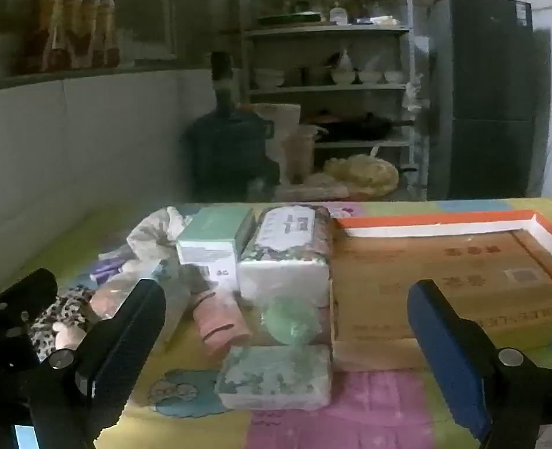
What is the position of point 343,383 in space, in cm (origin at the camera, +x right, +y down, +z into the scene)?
(4.8, 11.8, 24.3)

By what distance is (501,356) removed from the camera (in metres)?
0.07

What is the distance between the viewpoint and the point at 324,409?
0.22m

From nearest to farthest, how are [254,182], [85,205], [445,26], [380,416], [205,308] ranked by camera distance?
[380,416] < [205,308] < [85,205] < [254,182] < [445,26]

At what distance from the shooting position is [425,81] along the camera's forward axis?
2.06 m

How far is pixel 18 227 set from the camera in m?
0.43

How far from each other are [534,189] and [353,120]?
133.7 centimetres

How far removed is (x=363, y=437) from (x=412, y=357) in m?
0.07

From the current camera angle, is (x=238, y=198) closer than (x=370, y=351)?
No

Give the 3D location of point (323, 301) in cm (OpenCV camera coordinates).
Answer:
(4.4, 7.2, 32.7)

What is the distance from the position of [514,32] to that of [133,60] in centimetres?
194.0

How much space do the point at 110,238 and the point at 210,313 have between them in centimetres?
28.9

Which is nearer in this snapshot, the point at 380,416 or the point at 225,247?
the point at 380,416

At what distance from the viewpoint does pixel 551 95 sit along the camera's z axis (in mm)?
1622

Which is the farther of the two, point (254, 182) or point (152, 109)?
point (254, 182)

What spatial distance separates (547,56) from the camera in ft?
5.12

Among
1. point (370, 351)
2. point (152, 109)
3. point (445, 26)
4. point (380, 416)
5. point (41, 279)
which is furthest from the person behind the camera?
point (445, 26)

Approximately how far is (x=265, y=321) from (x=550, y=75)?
2342 mm

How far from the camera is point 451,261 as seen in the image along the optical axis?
1.226 feet

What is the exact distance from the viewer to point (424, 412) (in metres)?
0.21

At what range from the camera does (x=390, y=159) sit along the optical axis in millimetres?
2157

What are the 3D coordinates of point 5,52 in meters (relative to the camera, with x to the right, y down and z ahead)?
(-0.468, -0.273, 0.424)

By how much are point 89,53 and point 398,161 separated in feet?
6.40
